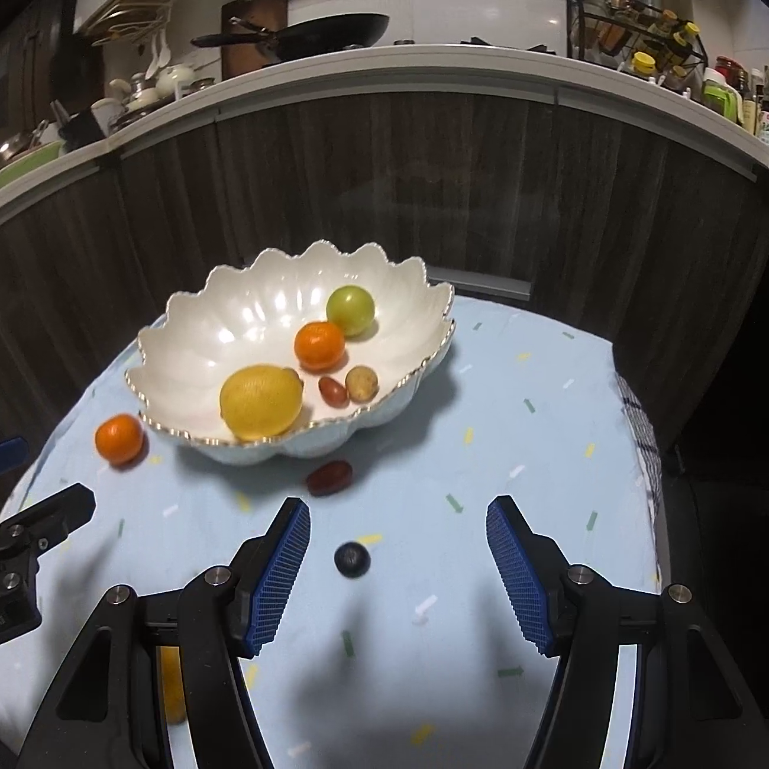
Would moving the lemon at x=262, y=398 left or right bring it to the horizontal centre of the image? right
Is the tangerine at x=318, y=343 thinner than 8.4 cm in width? yes
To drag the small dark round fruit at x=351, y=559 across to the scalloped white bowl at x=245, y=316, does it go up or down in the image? up
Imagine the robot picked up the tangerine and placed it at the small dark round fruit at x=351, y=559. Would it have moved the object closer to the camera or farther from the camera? closer
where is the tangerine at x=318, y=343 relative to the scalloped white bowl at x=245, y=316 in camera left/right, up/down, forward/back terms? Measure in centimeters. 10.0 to the right, 4.7 down, 6.9 back
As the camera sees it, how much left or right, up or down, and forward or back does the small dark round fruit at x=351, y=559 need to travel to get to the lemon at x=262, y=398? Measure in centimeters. 6.4 to the left, 9.3 up, 3.6 forward
